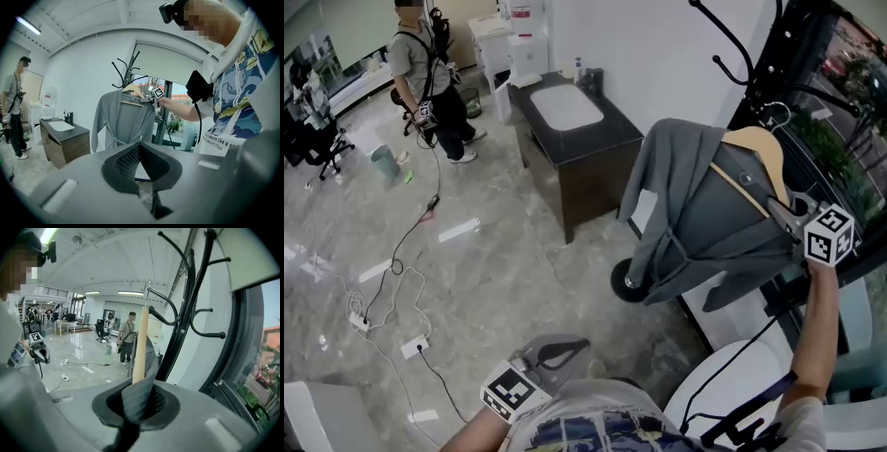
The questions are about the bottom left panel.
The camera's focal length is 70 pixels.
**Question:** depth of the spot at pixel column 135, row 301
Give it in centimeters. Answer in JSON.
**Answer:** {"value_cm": 382.2}

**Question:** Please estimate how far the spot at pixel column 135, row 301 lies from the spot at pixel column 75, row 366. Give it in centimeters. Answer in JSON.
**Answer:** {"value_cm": 407.2}

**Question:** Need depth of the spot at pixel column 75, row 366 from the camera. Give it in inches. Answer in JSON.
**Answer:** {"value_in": 53.4}

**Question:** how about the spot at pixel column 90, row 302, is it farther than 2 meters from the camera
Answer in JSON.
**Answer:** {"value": true}

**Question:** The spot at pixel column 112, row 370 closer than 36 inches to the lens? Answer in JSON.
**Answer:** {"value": false}

